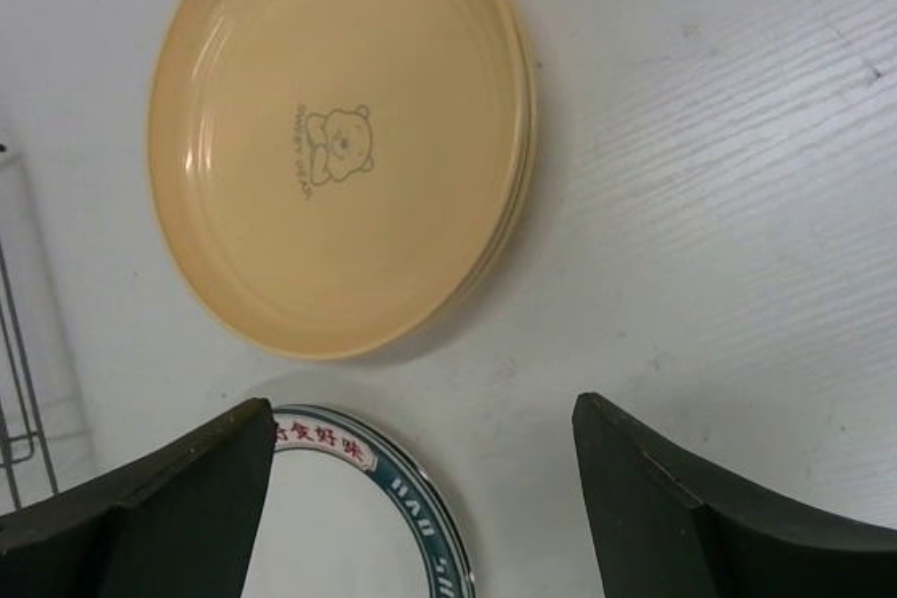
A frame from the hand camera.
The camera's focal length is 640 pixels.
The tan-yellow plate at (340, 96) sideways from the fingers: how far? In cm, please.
The lateral move that lines the hand up with the tan-yellow plate at (340, 96) is 4.3 cm left.
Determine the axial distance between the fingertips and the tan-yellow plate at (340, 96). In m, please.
The tan-yellow plate at (340, 96) lies ahead of the gripper tips, along the gripper axis, by 0.190 m.
